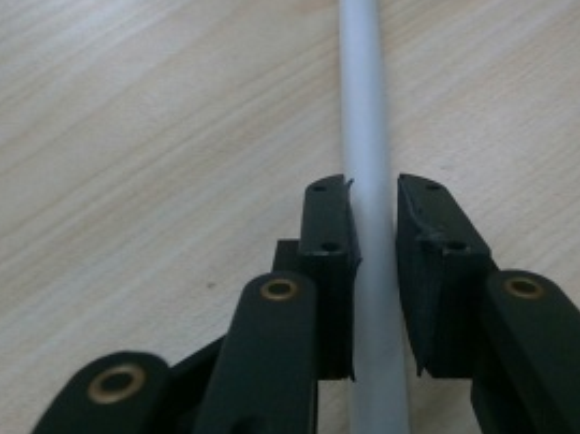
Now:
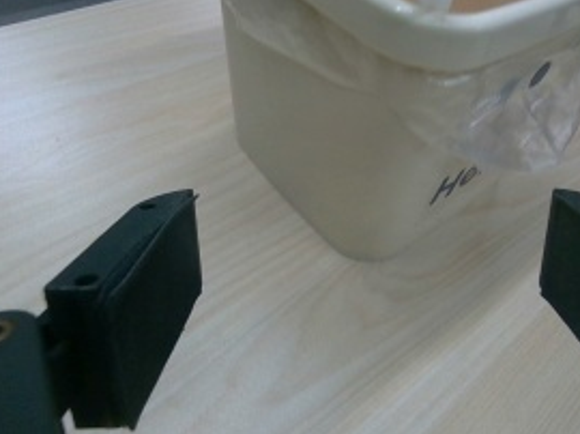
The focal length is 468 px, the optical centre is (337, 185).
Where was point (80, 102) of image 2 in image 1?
out of view
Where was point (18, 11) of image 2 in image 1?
out of view
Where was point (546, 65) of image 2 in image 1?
out of view
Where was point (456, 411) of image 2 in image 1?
[575, 13]
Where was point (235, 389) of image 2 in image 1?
[258, 2]
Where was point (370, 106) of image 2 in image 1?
out of view
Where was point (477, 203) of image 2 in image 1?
out of view
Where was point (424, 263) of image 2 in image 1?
out of view
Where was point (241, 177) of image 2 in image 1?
out of view
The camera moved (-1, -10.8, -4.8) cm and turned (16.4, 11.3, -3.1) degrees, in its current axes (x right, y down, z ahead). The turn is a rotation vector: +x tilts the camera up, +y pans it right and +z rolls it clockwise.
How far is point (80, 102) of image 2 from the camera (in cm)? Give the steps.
Same point in image 1: out of view, so can't triangulate
Depth by eye ≈ 31.4 cm
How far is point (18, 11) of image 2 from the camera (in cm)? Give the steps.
Same point in image 1: out of view, so can't triangulate
Depth by eye ≈ 146.6 cm
